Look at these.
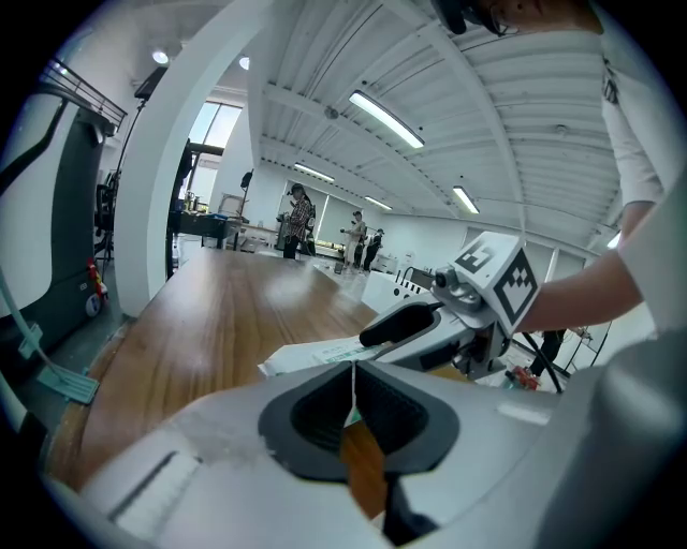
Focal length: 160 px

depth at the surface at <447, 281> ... 6.4 inches
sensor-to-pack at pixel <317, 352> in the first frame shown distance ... 7.8 inches
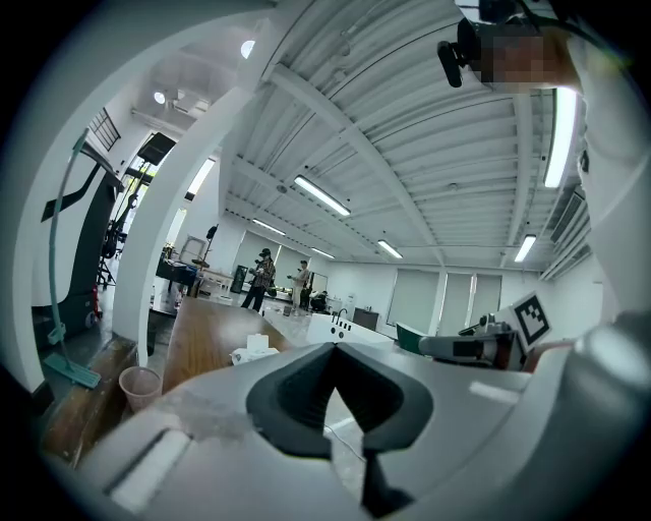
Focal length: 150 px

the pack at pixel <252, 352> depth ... 19.1 inches
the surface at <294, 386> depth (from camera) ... 2.5 inches
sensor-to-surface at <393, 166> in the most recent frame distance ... 73.0 inches
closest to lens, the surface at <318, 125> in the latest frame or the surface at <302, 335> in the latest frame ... the surface at <318, 125> in the latest frame
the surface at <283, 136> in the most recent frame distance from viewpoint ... 71.3 inches
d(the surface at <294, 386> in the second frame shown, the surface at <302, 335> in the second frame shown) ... 135.9 inches
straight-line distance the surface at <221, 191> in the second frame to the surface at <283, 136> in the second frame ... 102.5 inches
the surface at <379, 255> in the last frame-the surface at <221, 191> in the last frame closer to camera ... the surface at <221, 191> in the last frame
